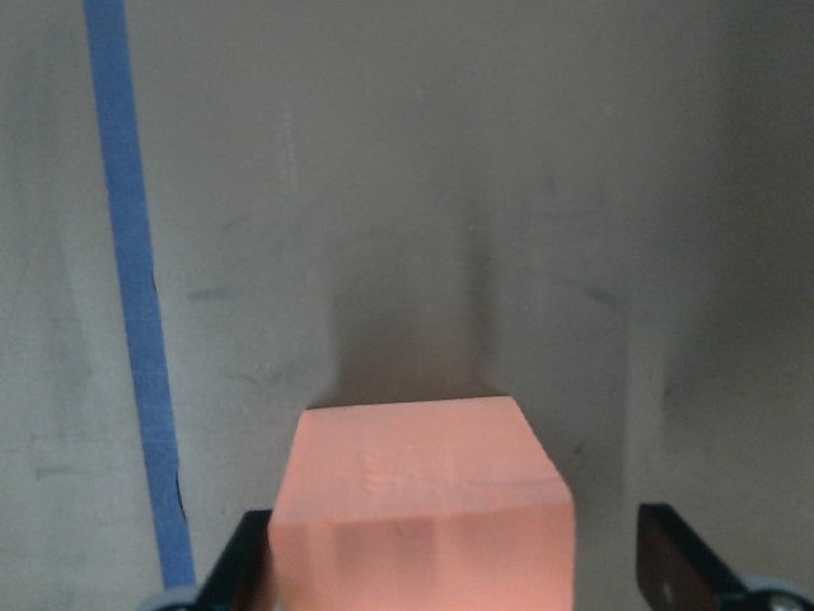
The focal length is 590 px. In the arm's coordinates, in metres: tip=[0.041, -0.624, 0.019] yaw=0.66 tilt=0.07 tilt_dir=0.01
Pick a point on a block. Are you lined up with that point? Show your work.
Block: at (426, 509)
Going straight down, the gripper lands at: (445, 485)
Offset right in the image ≈ -0.010 m
Offset up in the image ≈ 0.023 m (measured parallel to the ground, though from here the point appears below the landing spot)
Image right, in the arm's axes = (cos(yaw), sin(yaw)) = (cos(0.66), sin(0.66)) = (0.790, 0.613)
Image up, in the arm's axes = (-sin(yaw), cos(yaw)) = (-0.613, 0.790)
Move = offset right · image right + offset up · image up = -0.010 · (0.790, 0.613) + 0.023 · (-0.613, 0.790) = (-0.022, 0.012) m
New position = tip + move = (0.041, -0.624) + (-0.022, 0.012) = (0.019, -0.612) m
Distance to move = √((-0.022)² + 0.012²) = 0.025 m
Lined up (within 0.02 m)? 0.025 ≥ 0.02, so no
